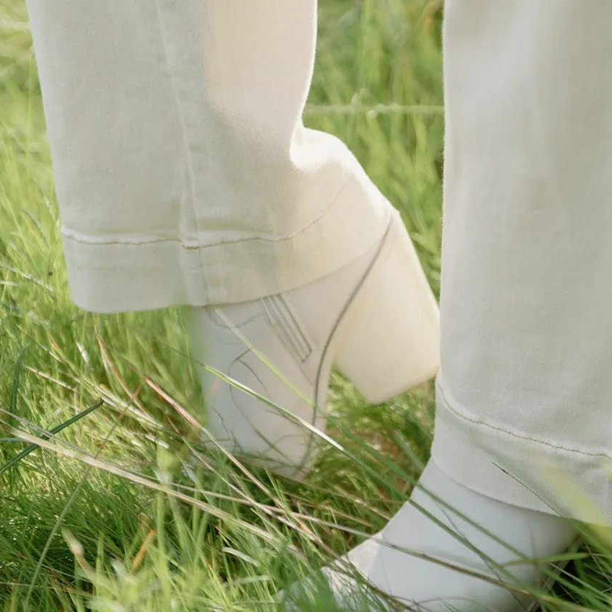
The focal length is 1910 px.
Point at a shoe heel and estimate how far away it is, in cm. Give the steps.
Location: (391, 323)
Edges: (380, 401), (398, 214)
Apparent span = sqrt((398 - 380)^2 + (401 - 214)^2) = 188 px
Real span: about 11.4 cm
Depth = focal length * real span / apparent span = 1910 * 11.4 / 188 = 115.8 cm
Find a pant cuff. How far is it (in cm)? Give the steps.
Location: (220, 260)
Edges: (71, 288), (384, 231)
Apparent span = sqrt((384 - 71)^2 + (288 - 231)^2) = 318 px
Real span: about 17.8 cm
Depth = focal length * real span / apparent span = 1910 * 17.8 / 318 = 106.9 cm
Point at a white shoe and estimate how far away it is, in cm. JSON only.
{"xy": [451, 559], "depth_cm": 100.7}
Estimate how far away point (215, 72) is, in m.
1.018
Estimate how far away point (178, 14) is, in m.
1.005
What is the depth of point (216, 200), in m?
1.045
